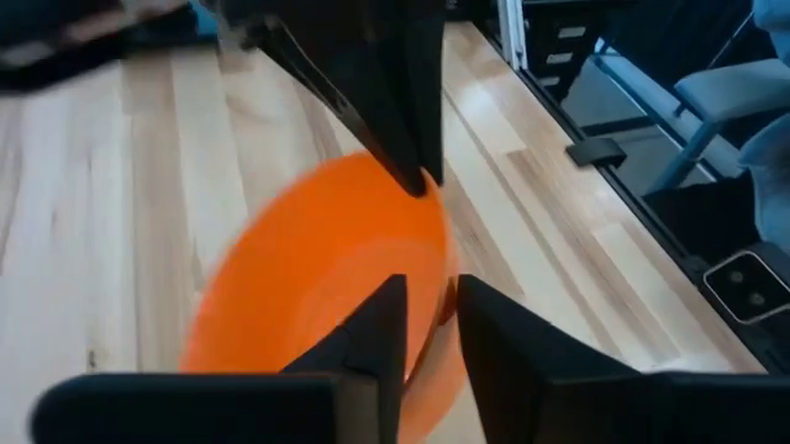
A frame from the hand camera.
Does the orange bowl at <314, 244> sit on the left-hand side of the gripper in this picture?
Yep

Is the orange bowl at <314, 244> beyond where the jaws end up after a 1.7 inches advance along their pointing direction?
Yep

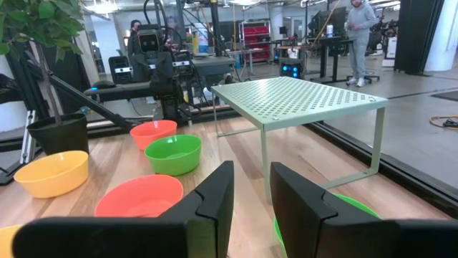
Does the yellow bowl at <69, 175> sit on the left-hand side of the gripper in this picture?
Yep

Is the yellow bowl at <69, 175> beyond where the jaws end up after a 20 inches advance along their pointing direction?
Nope

